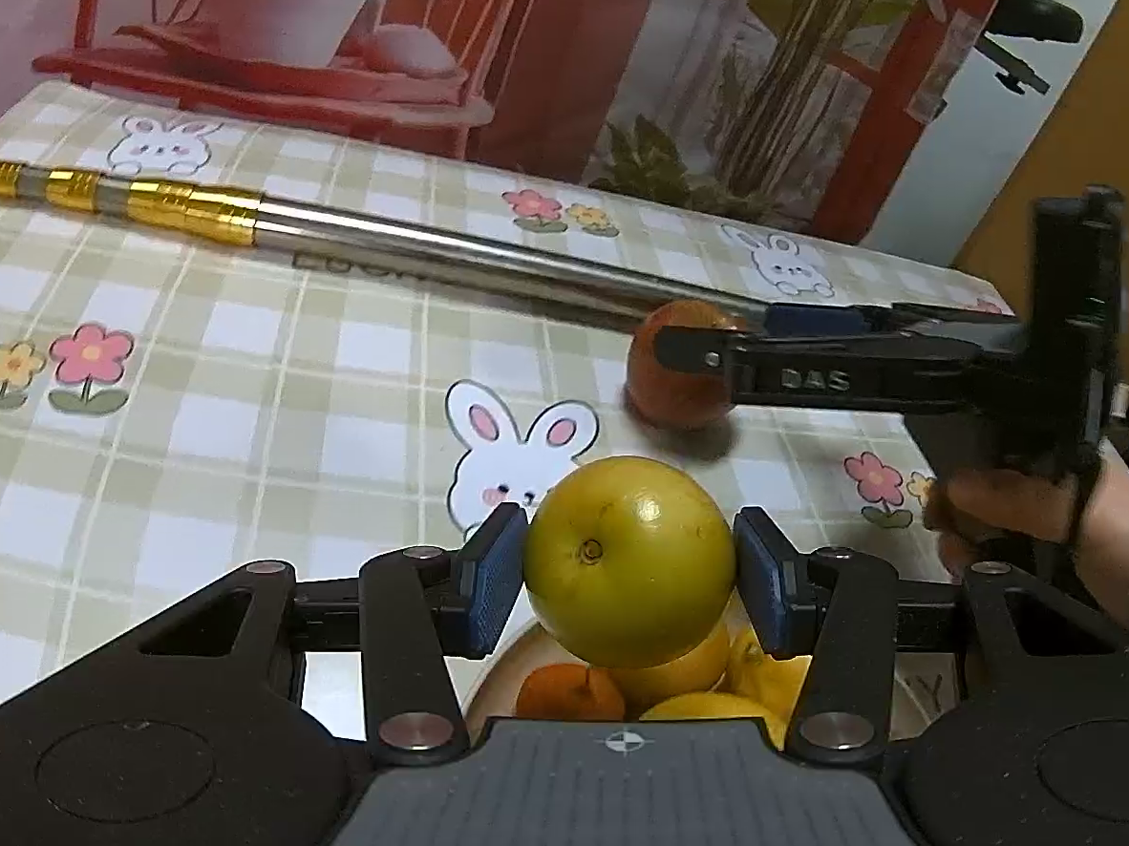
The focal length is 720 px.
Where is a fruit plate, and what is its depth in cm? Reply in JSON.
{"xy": [493, 695], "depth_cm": 20.5}
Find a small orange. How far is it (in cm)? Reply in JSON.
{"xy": [556, 691], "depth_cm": 20.8}
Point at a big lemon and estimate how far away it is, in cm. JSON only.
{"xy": [630, 549], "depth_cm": 12.3}
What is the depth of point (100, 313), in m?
0.27
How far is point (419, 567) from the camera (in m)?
0.10
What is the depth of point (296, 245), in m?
0.34
